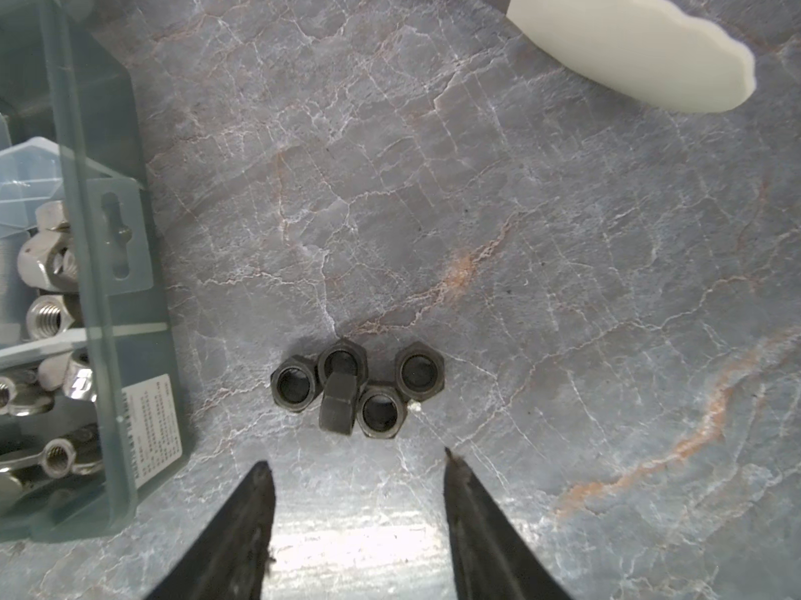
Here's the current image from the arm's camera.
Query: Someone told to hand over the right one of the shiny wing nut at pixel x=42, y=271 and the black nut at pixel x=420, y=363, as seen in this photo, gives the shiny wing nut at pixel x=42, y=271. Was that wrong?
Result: Yes
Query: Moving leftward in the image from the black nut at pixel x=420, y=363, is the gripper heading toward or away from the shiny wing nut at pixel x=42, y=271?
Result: Toward
